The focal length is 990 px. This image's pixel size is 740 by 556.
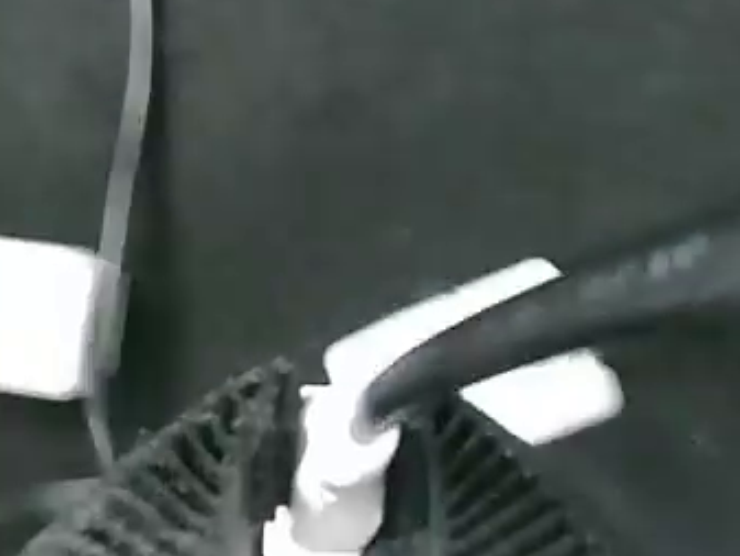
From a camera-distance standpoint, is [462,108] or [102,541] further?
[462,108]

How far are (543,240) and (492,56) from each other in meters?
0.040

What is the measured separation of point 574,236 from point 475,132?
0.030 m

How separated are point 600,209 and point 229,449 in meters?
0.111

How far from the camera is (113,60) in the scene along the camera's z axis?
0.736 feet

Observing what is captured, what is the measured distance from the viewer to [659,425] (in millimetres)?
196

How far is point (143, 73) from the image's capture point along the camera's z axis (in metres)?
0.223

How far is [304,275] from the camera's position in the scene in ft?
0.698

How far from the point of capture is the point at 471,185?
0.206 metres

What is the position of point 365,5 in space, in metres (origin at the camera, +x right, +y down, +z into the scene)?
(-0.001, -0.058, 0.212)

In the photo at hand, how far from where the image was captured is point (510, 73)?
0.205m

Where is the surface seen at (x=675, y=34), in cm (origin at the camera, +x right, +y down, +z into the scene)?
(6.2, -4.9, 19.8)

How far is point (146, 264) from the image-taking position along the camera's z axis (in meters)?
0.221

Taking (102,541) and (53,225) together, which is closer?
(102,541)

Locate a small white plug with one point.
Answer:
(552,398)

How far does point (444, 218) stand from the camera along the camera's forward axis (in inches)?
8.14

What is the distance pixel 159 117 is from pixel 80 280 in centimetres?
4.0
